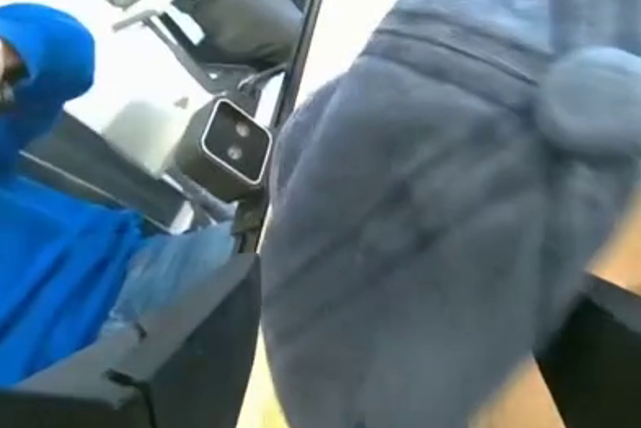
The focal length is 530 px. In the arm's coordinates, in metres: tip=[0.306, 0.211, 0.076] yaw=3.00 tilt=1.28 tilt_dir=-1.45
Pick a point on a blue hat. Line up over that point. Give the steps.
Blue hat: pixel (464, 159)
Where the gripper would land: (395, 271)
Offset right in the image ≈ 0.028 m
Offset up in the image ≈ -0.004 m
Image right, in the arm's axes = (cos(yaw), sin(yaw)) = (cos(3.00), sin(3.00)) = (-0.990, 0.141)
Image up, in the arm's axes = (-sin(yaw), cos(yaw)) = (-0.141, -0.990)
Move = offset right × image right + offset up × image up = 0.028 × (-0.990, 0.141) + (-0.004) × (-0.141, -0.990) = (-0.027, 0.008) m
Goal = tip + move = (0.306, 0.211) + (-0.027, 0.008) = (0.279, 0.219) m
Distance to move = √((-0.027)² + 0.008²) = 0.028 m
Lined up to begin with (within 0.02 m)? 0.028 ≥ 0.02, so no
